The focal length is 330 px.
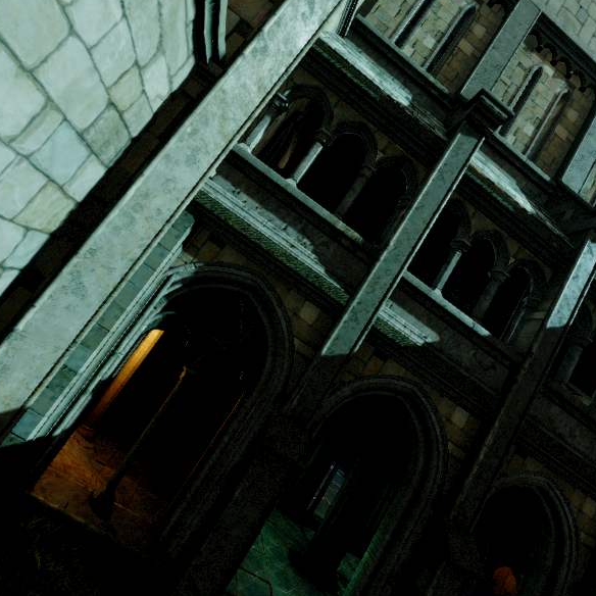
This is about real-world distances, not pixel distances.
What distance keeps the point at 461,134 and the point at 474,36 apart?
168 inches

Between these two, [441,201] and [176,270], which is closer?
[176,270]

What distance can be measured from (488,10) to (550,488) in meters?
10.7

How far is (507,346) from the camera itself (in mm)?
5744

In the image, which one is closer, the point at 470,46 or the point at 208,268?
the point at 208,268

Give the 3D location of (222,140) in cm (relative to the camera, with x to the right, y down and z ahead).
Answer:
(-87, -184, 380)

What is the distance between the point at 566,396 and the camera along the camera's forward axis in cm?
591

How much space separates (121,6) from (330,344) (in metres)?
4.22

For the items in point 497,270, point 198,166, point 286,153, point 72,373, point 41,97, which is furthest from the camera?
point 286,153

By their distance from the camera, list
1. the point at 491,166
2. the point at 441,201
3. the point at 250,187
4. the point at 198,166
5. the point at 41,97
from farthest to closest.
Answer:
1. the point at 491,166
2. the point at 441,201
3. the point at 250,187
4. the point at 198,166
5. the point at 41,97

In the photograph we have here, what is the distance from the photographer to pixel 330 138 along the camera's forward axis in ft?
18.4

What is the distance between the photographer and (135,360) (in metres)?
7.27

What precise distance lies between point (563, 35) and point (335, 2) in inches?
306

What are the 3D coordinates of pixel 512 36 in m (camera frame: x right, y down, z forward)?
(5.12, -6.25, 7.80)

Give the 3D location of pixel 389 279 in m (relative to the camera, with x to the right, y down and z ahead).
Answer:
(1.47, -0.31, 5.25)

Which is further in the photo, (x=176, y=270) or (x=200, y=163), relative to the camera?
(x=176, y=270)

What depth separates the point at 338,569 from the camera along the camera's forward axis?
876 centimetres

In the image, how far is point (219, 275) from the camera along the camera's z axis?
5050mm

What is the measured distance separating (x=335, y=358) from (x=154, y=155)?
3535mm

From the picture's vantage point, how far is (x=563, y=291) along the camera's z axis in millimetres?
5911

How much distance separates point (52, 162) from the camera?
263cm

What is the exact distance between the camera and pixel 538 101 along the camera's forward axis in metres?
8.14

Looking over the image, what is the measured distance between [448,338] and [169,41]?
5551mm
